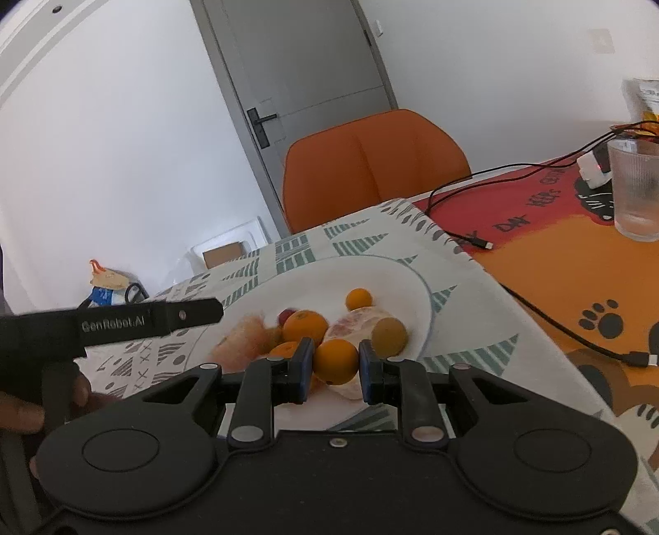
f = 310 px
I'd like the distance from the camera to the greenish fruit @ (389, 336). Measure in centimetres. 20.4 centimetres.
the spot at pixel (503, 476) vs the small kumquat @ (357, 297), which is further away The small kumquat @ (357, 297).
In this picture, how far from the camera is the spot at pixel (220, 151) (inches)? 59.2 inches.
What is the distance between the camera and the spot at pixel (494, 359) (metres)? 0.181 metres.
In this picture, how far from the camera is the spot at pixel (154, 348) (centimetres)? 33.7 centimetres.
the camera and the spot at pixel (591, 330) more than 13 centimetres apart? Yes.
